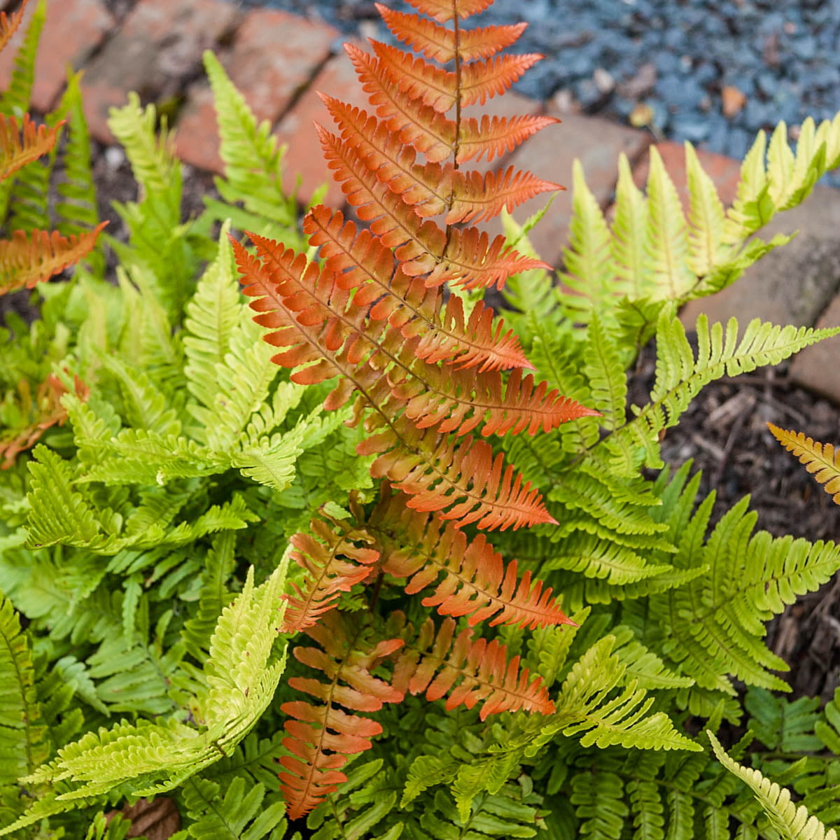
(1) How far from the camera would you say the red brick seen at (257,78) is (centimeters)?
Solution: 115.9
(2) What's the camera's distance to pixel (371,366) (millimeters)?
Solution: 657
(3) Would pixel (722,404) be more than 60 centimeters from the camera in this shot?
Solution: yes
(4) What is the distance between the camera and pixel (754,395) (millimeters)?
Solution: 949
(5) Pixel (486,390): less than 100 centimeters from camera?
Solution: yes
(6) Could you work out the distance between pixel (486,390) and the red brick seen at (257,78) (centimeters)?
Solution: 62.1
